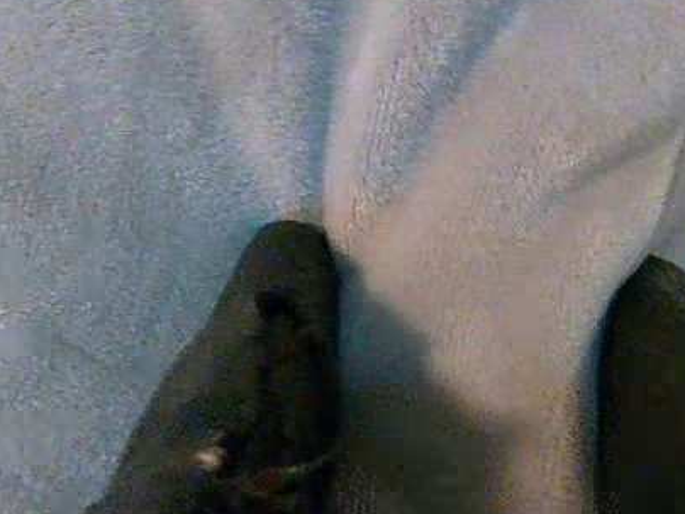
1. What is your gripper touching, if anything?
Apparently the soft, pale fabric.
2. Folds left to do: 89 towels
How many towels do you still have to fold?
I still have 89 towels to fold.
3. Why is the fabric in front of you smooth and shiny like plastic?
It isn't smooth and shiny; the fabric looks soft and fuzzy.
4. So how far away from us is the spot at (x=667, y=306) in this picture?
approximately 75mm
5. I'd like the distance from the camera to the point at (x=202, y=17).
approximately 87mm
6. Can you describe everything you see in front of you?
A soft, fuzzy pale fabric with several folds fills most of the view, looking bluish on the left and more beige on the right. Two dark gripper fingers come in from the bottom and the right edge, and a shadow falls on the fabric between them.
